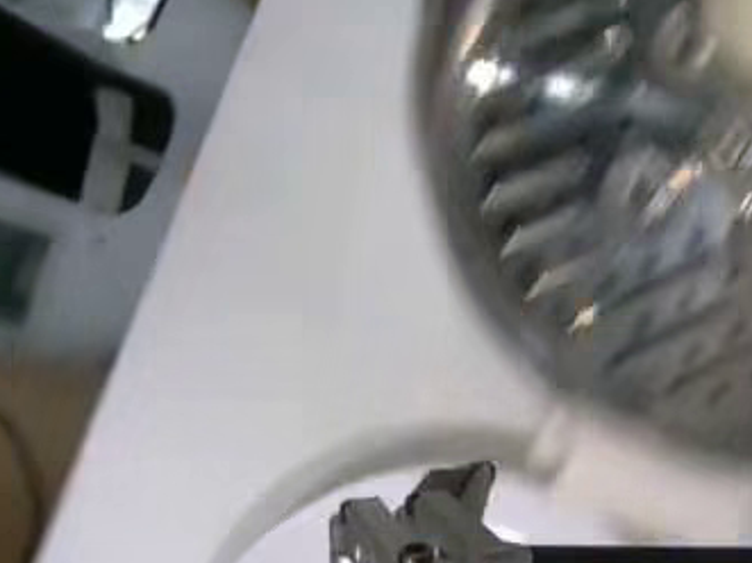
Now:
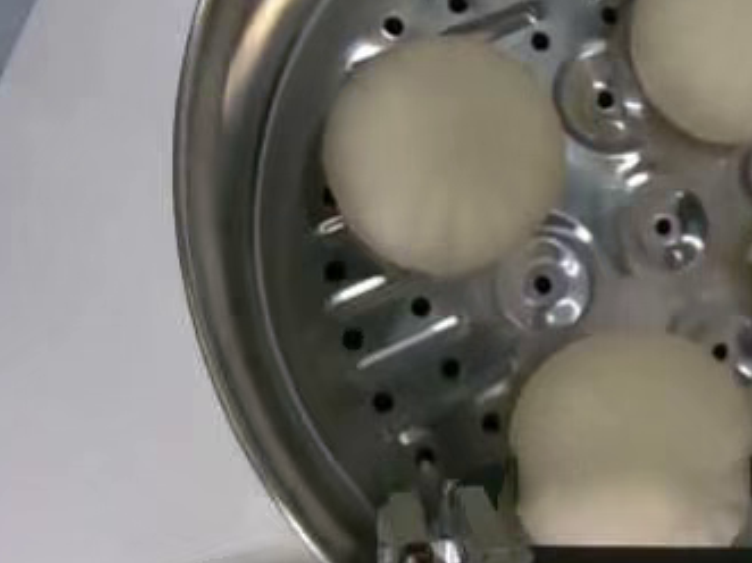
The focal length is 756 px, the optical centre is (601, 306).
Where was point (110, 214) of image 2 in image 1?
[309, 165]
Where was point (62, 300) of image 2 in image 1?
[277, 230]
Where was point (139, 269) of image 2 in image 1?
[331, 206]
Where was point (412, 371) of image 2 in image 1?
[548, 246]
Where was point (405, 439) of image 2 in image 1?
[544, 295]
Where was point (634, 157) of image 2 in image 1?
[709, 90]
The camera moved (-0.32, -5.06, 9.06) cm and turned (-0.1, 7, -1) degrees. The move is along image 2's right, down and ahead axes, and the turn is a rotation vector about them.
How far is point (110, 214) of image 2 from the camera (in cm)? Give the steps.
Same point in image 1: (309, 165)
Lens distortion: small
With the camera's turn undone = (309, 165) rotated by (0.1, -7, 1) degrees = (200, 149)
Disparity in x = 200 - 110 = 90 px
Pixels from centre = 200 - 601 = -401 px
Depth = (focal length * move right - pixels from centre * move ahead) / disparity = (756 * (-0.32) - (-401) * 9.06) / 90 = (-241.92 - (-3633.06)) / 90 = 3391.14 / 90 = 37.7 cm
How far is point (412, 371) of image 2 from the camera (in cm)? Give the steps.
Same point in image 1: (548, 246)
Lens distortion: small
With the camera's turn undone = (548, 246) rotated by (0.1, -7, 1) degrees = (455, 242)
Disparity in y = 242 - 371 = -129 px
Pixels from centre = 242 - 306 = -64 px
Depth = (focal length * move down - pixels from centre * move ahead) / disparity = (756 * (-5.06) - (-64) * 9.06) / (-129) = (-3825.36 - (-579.84)) / (-129) = -3245.52 / (-129) = 25.2 cm
